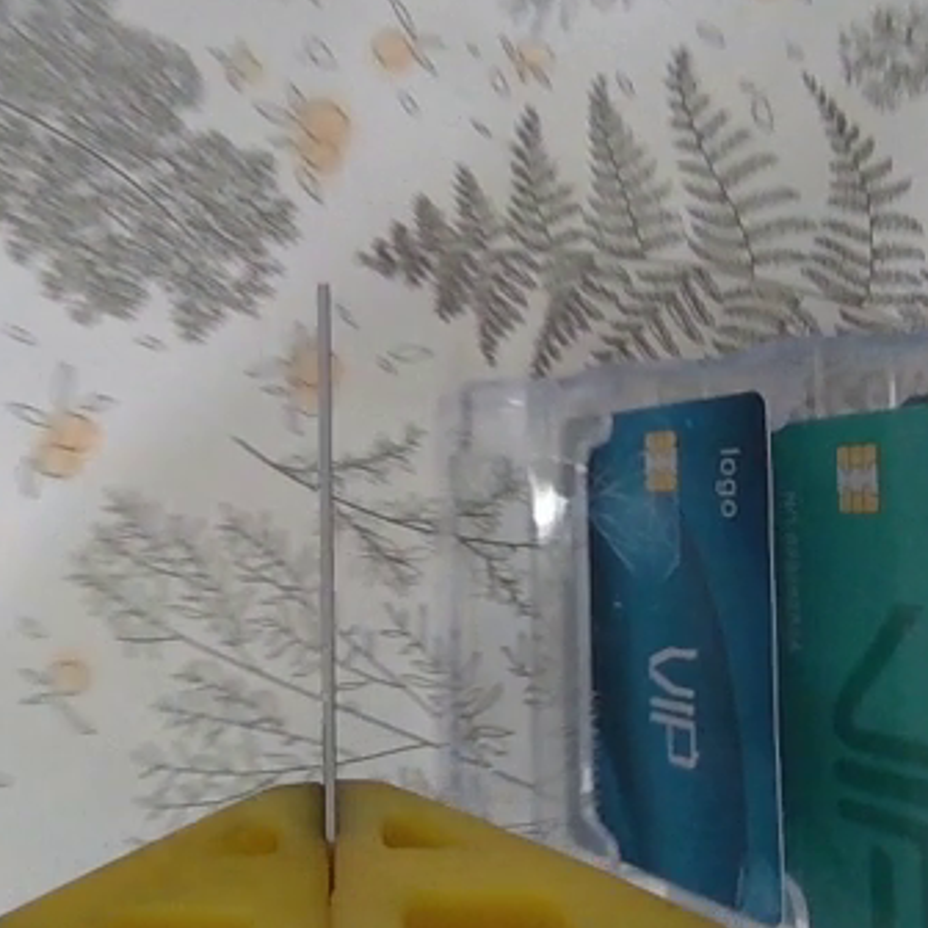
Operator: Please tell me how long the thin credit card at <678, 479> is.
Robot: close to 8.4 centimeters
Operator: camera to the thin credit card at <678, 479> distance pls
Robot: 19.2 centimeters or so.
